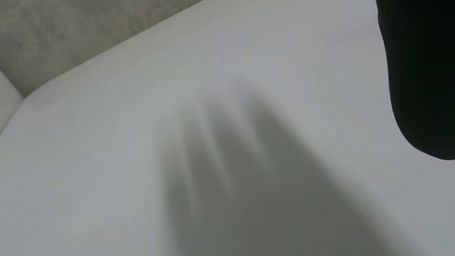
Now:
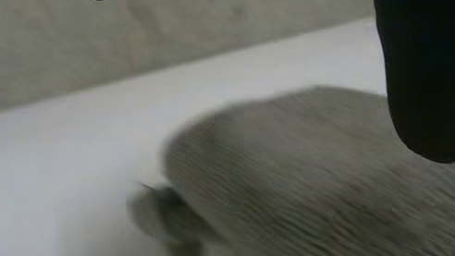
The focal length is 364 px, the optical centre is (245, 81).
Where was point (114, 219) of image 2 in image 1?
[359, 27]
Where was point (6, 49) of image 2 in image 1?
out of view
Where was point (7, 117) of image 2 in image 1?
[204, 5]
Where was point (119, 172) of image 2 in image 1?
[338, 5]
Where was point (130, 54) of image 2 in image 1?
out of view
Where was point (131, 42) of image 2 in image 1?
out of view
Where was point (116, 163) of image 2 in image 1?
[329, 1]
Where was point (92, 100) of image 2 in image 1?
out of view
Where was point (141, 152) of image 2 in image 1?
out of view
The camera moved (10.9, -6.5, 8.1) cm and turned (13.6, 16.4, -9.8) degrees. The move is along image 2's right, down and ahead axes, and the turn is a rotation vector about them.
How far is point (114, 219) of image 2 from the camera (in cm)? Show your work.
Match in image 1: (359, 27)
Lens distortion: small
Corrected for the turn = (359, 27) rotated by (-13.6, -16.4, 9.8) degrees = (251, 125)
Disparity in x = 251 − 114 = 137 px
Pixels from centre = 251 − 245 = 6 px
Depth = (focal length × move right − pixels from centre × move ahead) ÷ disparity = (364 × 10.9 − 6 × 8.1) ÷ 137 = (3967.6 − 48.6) ÷ 137 = 3919 ÷ 137 = 28.6 cm
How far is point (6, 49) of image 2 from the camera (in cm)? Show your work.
Match in image 1: out of view, so can't triangulate
Depth ≈ 54.4 cm
